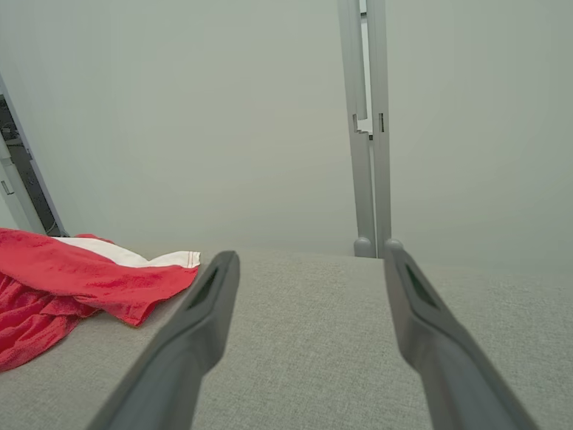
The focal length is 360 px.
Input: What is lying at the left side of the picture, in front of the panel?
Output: a crumpled piece of cloth
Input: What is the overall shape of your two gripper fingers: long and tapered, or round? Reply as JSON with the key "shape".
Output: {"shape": "long and tapered"}
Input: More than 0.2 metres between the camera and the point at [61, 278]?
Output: yes
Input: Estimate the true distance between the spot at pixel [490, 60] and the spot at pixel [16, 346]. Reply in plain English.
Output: The Euclidean distance from the spot at pixel [490, 60] to the spot at pixel [16, 346] measures 0.748 metres.
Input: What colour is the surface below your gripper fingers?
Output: grey
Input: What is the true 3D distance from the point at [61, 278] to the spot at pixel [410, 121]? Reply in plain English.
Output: A string stretched from the point at [61, 278] to the spot at pixel [410, 121] would measure 0.601 metres.
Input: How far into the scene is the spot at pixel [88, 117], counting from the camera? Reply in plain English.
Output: Measured from the camera, the spot at pixel [88, 117] is 0.990 metres away.
